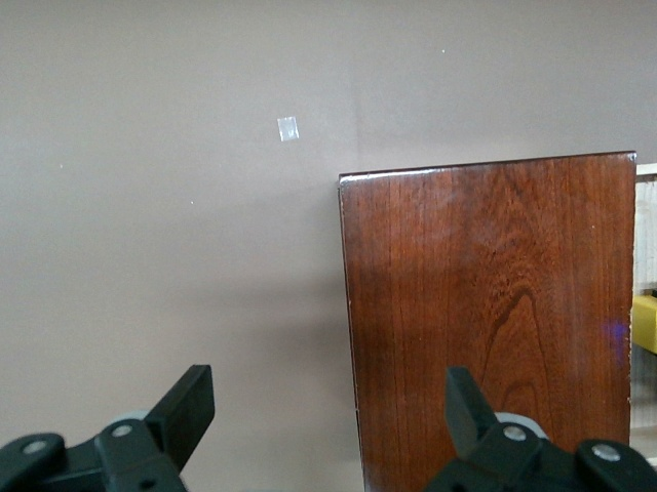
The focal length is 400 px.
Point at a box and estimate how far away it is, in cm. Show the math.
Pixel: (489, 308)
Endpoints: (350, 335), (628, 313)
Size in the image = √((628 - 350)² + (335 - 313)²) = 279 px
Physical size ≈ 25.3 cm
Distance = focal length × physical size / size in the image = 400 × 25.3 / 279 = 36.3 cm
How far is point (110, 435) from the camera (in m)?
0.108
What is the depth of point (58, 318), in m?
0.575
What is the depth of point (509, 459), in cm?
9.5
